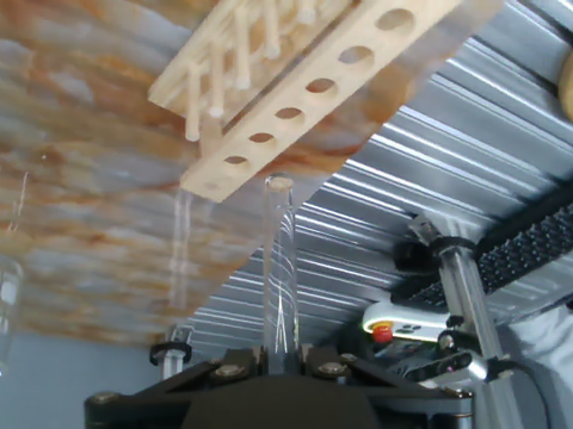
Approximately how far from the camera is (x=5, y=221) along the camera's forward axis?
58.2 cm

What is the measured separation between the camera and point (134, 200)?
550mm

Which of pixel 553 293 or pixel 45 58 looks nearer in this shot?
pixel 45 58

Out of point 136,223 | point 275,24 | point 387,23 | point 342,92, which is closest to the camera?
point 387,23

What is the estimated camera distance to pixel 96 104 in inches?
17.31

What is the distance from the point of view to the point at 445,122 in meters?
0.456

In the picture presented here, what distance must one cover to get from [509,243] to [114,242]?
44.0 cm

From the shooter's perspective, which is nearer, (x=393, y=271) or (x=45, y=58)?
(x=45, y=58)

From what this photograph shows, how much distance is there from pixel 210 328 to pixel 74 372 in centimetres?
28.6

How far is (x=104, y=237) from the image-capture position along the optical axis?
0.609 m

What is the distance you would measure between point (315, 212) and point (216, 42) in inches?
9.21

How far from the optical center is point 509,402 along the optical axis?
521 mm

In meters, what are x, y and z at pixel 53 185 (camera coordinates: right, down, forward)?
(-0.227, -0.029, 0.530)

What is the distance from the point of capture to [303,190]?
1.751ft

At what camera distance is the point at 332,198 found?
0.545m

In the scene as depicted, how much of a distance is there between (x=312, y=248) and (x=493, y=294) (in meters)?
0.273

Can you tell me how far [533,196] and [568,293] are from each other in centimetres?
25.7

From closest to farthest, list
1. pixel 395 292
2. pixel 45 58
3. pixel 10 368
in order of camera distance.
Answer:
1. pixel 45 58
2. pixel 395 292
3. pixel 10 368

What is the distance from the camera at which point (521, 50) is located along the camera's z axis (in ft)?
1.293

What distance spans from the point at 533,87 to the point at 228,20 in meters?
0.242

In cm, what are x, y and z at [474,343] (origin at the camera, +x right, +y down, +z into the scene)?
(18.8, 13.0, 54.2)

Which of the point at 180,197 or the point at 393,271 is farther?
the point at 393,271

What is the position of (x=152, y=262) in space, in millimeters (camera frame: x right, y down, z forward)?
(-162, 58, 655)
